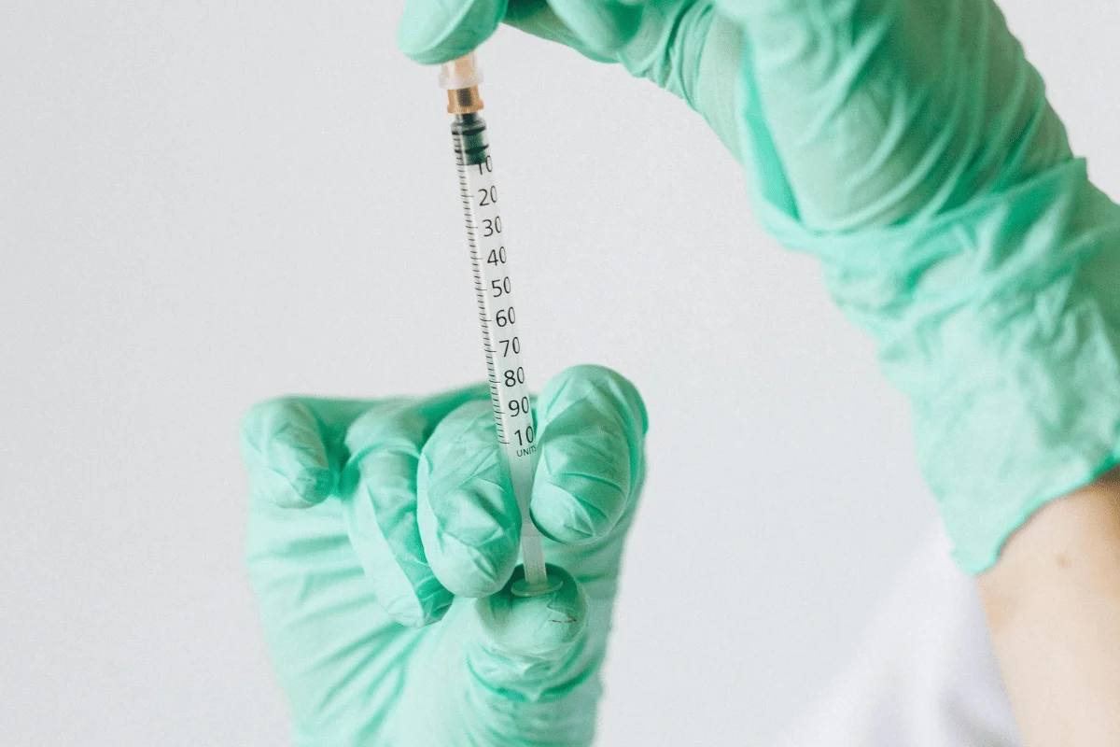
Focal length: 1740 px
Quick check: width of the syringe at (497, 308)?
I'd put it at 0.7 centimeters.
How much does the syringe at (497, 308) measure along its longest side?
It's 9.8 centimeters long.
